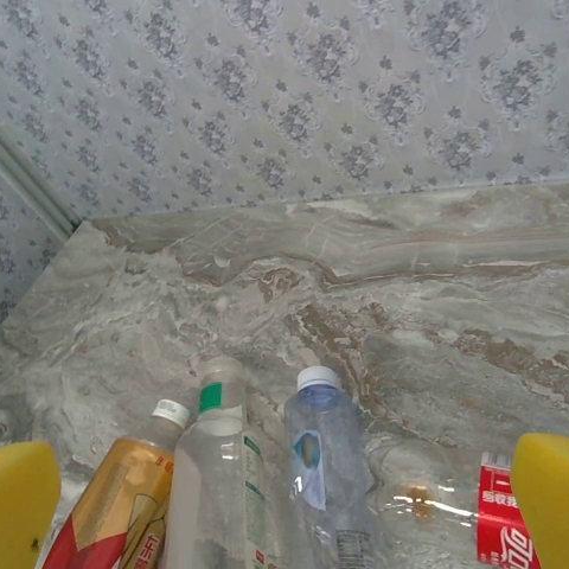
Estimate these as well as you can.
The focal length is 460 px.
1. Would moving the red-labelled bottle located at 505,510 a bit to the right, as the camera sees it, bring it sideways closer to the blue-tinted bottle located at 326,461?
no
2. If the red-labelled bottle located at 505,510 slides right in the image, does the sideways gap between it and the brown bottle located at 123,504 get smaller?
no
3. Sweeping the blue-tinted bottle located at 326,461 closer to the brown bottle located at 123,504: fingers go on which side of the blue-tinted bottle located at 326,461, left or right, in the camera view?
right
